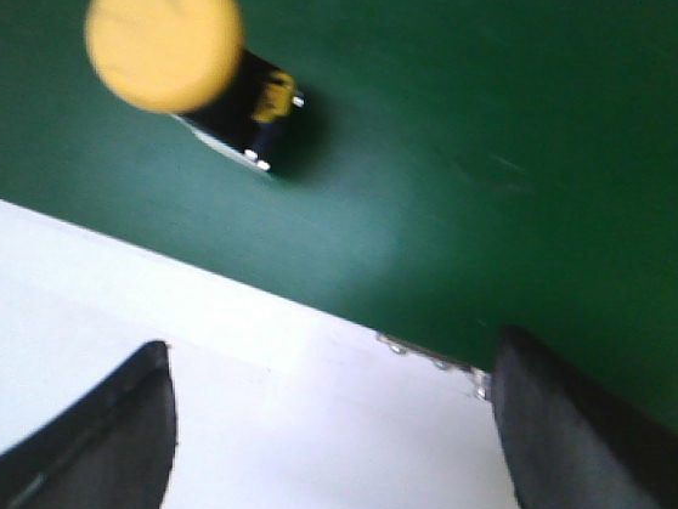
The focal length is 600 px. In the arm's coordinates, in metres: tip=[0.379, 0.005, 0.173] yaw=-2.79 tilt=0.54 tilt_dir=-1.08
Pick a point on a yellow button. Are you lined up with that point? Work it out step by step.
Yellow button: pixel (164, 33)
Where the gripper would land: (371, 348)
Error right in the picture ≈ -0.035 m
Error up in the picture ≈ 0.071 m
Picture right, in the arm's axes = (cos(yaw), sin(yaw)) = (cos(-2.79), sin(-2.79)) = (-0.939, -0.344)
Picture up, in the arm's axes = (-sin(yaw), cos(yaw)) = (0.344, -0.939)
Move = error right × picture right + error up × picture up = -0.035 × (-0.939, -0.344) + 0.071 × (0.344, -0.939) = (0.057, -0.055) m
Goal = tip + move = (0.379, 0.005) + (0.057, -0.055) = (0.436, -0.050) m
Distance to move = √(0.057² + (-0.055)²) = 0.079 m
Lined up (within 0.02 m)? 0.079 ≥ 0.02, so no
